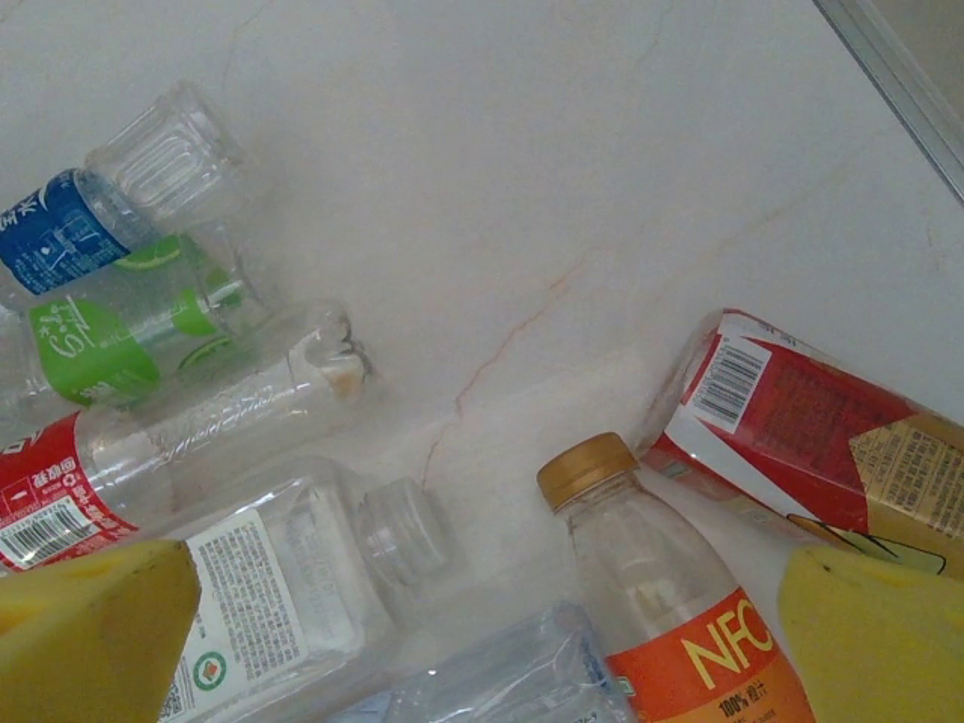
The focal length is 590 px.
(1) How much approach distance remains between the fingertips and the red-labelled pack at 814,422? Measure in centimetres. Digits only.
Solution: 10.8
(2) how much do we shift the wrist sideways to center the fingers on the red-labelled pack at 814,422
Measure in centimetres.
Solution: right by 11.6
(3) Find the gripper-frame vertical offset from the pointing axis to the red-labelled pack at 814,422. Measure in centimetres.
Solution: down by 4.0
